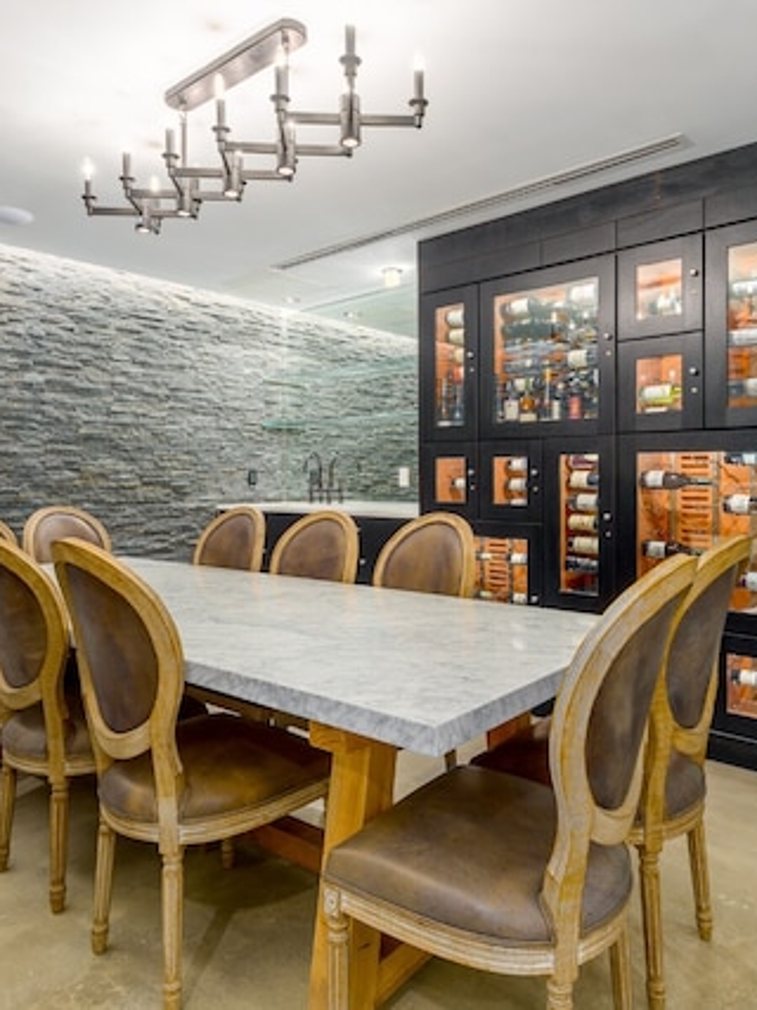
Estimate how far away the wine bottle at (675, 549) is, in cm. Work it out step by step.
Opposite edges: (640, 550), (703, 550)
Real span ≈ 26.9 cm
Span in the image = 703 - 640 = 63 px
Focal length ≈ 750 px
Depth = focal length · real span / span in the image = 750 · 26.9 / 63 = 320.2 cm
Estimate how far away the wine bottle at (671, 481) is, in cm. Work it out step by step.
Opposite edges: (638, 480), (712, 481)
Real span ≈ 30.8 cm
Span in the image = √((712 - 638)² + (481 - 480)²) = 74 px
Depth = focal length · real span / span in the image = 750 · 30.8 / 74 = 312.2 cm
